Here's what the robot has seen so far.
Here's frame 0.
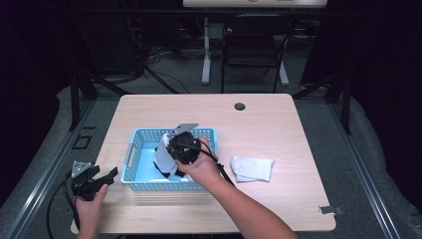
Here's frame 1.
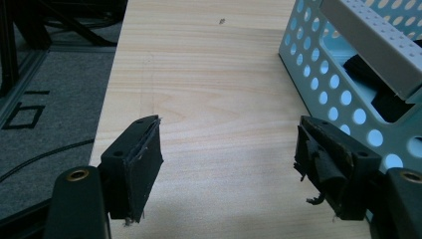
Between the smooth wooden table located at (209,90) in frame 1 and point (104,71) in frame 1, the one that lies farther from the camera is point (104,71) in frame 1.
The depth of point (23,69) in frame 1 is 1.069 meters.
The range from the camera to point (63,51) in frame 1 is 1.185 meters.
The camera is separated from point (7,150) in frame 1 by 0.816 meters.
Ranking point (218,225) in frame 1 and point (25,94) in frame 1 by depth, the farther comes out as point (25,94) in frame 1.
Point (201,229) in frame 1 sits 0.119 meters from the camera.
